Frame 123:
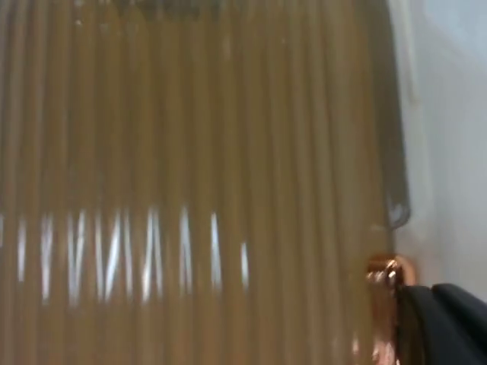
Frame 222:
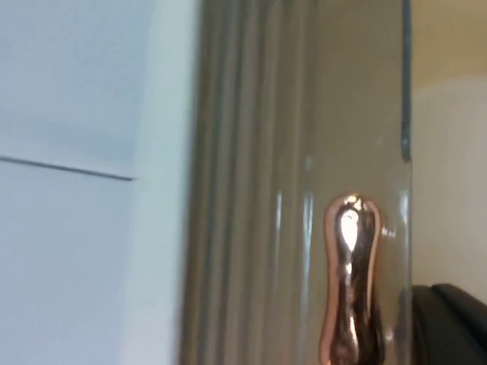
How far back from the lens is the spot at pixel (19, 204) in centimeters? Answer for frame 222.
35.5 cm
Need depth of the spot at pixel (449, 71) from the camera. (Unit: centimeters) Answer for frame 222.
35.3 cm
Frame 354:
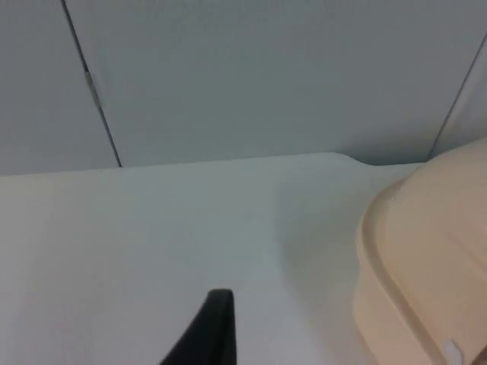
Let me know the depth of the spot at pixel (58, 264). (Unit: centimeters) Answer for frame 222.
38.3 cm
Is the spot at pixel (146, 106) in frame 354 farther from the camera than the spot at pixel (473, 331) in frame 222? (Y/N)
Y
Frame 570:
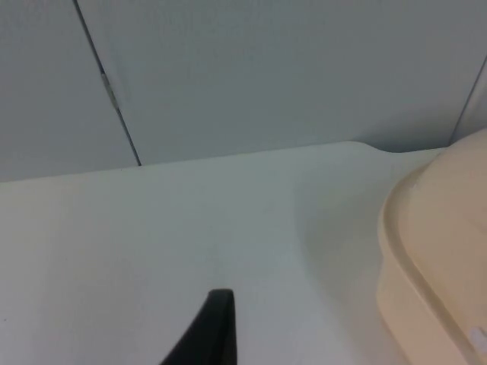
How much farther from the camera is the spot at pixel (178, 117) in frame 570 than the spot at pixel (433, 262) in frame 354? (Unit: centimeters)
22.0 cm
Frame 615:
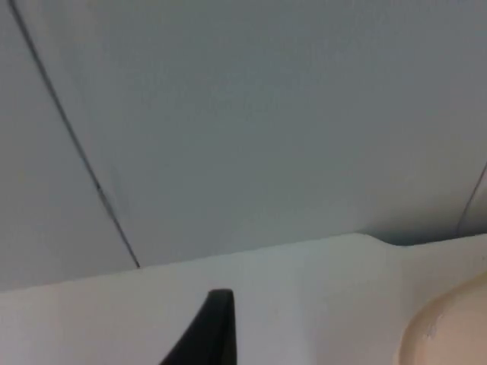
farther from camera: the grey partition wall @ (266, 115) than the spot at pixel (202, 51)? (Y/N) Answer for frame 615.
Y
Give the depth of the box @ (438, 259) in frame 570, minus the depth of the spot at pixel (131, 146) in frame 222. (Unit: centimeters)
-8.6 cm
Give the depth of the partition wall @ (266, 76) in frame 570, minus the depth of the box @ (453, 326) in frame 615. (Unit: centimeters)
19.1 cm
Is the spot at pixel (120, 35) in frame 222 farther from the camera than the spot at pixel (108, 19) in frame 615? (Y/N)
Y
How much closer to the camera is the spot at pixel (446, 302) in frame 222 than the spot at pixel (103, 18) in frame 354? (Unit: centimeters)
30.7 cm
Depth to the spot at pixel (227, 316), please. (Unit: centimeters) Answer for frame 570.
10.1 cm
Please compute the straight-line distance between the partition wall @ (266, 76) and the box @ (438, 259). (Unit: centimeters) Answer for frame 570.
26.3 cm
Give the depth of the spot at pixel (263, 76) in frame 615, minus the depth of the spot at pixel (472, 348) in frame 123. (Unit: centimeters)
28.7 cm
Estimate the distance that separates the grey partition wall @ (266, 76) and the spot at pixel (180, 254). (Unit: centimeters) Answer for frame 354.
20.8 cm
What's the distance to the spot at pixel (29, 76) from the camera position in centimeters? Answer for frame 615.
34.5 cm
